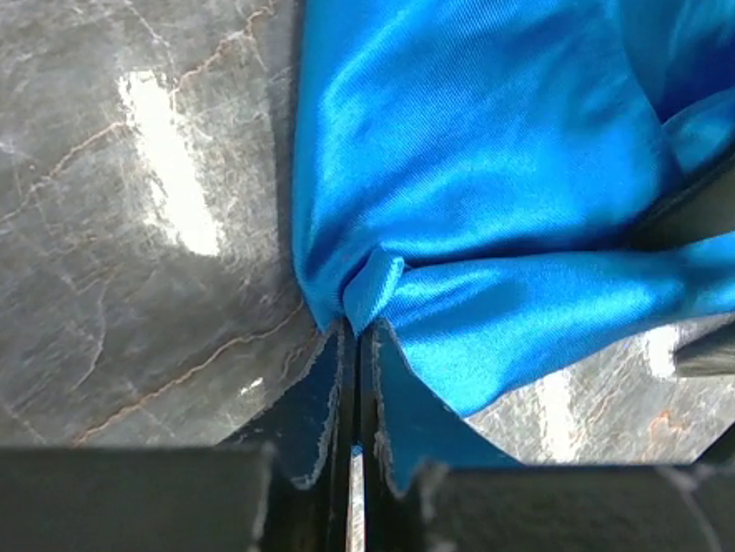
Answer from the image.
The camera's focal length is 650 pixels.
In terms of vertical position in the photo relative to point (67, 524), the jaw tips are further up.
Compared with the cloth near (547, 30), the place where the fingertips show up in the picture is lower.
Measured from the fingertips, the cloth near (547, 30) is 10 cm away.
